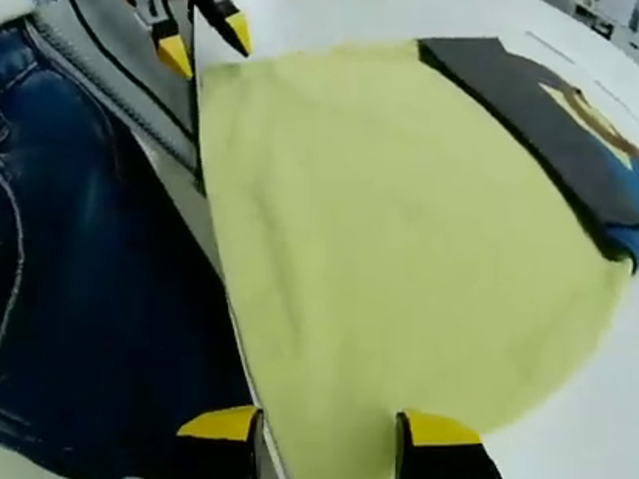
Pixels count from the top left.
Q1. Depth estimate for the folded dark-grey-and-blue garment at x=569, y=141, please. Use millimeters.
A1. The camera is 226 millimeters from the folded dark-grey-and-blue garment at x=569, y=141.

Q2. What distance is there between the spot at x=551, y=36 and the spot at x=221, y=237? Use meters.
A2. The distance is about 0.730 meters.

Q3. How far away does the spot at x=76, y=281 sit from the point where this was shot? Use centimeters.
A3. It's 13.4 centimeters away.

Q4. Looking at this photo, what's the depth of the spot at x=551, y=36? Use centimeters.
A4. Somewhere near 45.3 centimeters.

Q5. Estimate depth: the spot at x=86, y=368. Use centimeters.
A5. I'd estimate 13.1 centimeters.

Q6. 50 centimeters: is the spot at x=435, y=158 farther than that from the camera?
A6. no

